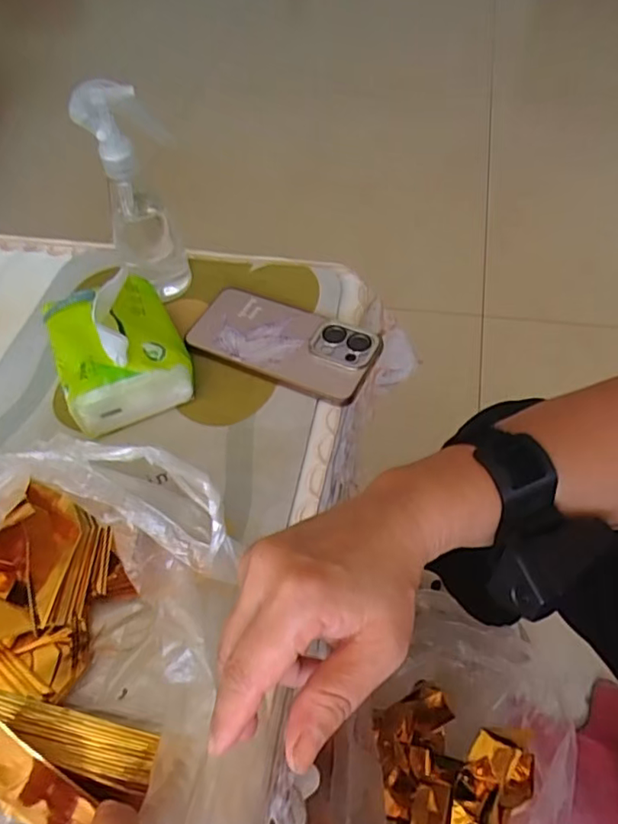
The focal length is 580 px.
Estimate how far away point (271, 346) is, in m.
0.490
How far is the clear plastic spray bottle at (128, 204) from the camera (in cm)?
48.9
